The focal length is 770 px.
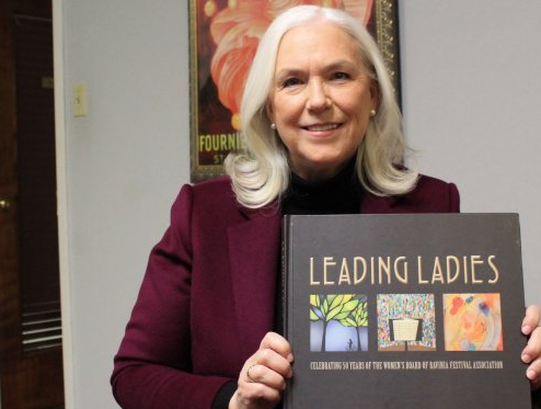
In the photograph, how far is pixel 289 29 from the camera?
4.62ft

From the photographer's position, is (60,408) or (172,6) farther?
(60,408)

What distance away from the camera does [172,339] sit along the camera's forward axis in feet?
4.61

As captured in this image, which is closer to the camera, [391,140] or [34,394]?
[391,140]

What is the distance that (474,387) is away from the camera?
1016 mm

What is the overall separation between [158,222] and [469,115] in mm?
1210

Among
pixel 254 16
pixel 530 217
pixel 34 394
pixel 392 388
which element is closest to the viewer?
pixel 392 388

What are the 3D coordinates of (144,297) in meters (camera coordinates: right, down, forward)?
(-0.24, 0.17, 1.44)

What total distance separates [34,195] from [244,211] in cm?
310

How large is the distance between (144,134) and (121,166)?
0.17 meters

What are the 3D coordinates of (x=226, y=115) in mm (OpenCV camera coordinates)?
(-142, -284, 2463)

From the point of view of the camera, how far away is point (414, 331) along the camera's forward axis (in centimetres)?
103

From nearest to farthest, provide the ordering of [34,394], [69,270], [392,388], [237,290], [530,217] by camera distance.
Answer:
[392,388]
[237,290]
[530,217]
[69,270]
[34,394]

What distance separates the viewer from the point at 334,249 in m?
1.07

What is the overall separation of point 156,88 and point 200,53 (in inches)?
10.5

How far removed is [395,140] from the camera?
152cm

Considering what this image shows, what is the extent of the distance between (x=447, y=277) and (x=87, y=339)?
7.08ft

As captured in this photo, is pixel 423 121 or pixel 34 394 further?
pixel 34 394

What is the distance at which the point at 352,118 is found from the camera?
4.63ft

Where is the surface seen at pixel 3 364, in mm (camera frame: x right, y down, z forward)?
(-1412, 847, 4093)

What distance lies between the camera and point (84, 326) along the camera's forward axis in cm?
296

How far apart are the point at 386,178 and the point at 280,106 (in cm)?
25

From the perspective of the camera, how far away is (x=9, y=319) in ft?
13.5
